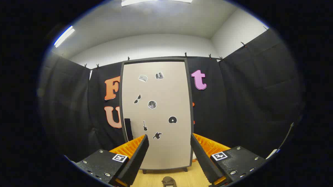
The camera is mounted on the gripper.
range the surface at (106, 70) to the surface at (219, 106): 174.8 cm.
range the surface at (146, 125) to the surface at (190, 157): 37.5 cm.
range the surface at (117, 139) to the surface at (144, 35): 222.7 cm.
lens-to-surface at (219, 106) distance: 110.6 cm.
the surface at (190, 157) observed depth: 41.7 cm.
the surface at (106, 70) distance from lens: 110.4 cm.
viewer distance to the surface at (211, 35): 150.6 cm.
